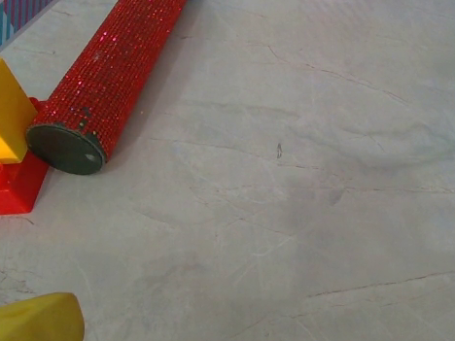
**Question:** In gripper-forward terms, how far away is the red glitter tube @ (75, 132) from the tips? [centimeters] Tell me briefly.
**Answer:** The approach depth from the fingertips to the red glitter tube @ (75, 132) is about 10 centimeters.

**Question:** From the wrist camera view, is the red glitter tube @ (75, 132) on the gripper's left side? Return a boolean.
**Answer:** true

